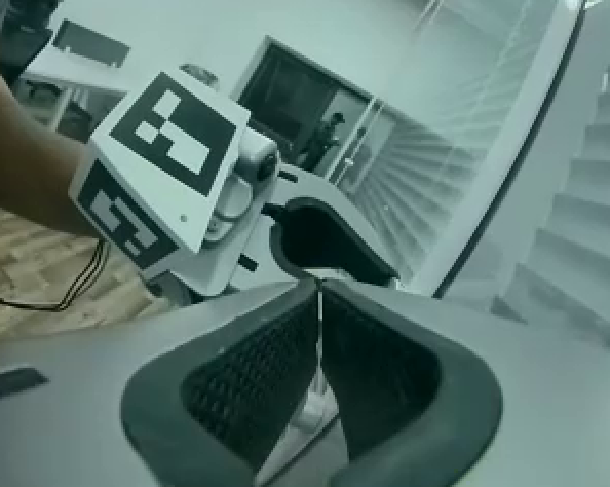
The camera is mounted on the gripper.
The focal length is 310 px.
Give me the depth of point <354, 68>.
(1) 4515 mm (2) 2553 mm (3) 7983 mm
2
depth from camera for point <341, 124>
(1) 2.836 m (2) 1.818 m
1
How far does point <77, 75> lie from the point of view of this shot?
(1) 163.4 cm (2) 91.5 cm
1
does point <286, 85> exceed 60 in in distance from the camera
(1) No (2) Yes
2
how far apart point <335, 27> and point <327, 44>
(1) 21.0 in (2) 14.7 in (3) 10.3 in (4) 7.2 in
4
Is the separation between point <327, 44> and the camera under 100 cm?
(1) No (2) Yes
1
